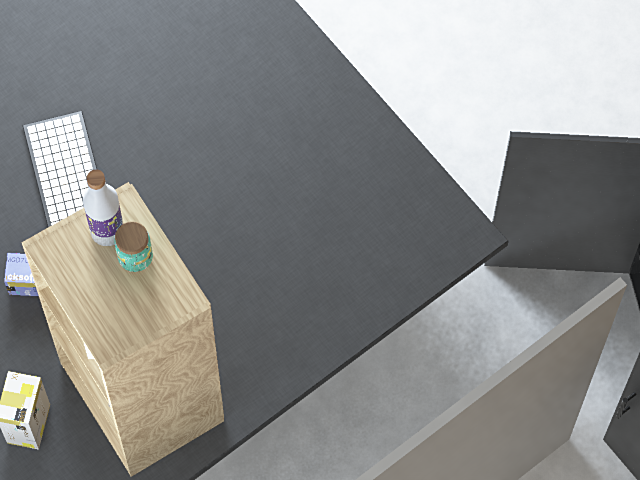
Input: How far away does the spot at [75, 223] sit from the point where this was shot? Round it.
Output: approx. 3.9 m
Input: Can you tell if the box @ [23, 410] is closer to the camera than the spot at [475, 378]? (Y/N)
Output: Y
Input: Is it the case that the jar @ [133, 246] is closer to the camera than the keyboard @ [60, 163]? (Y/N)
Output: Y
Input: Please tell me the depth of the bottle @ [101, 209] as seen from the camera. Round it.
Output: approx. 3.7 m
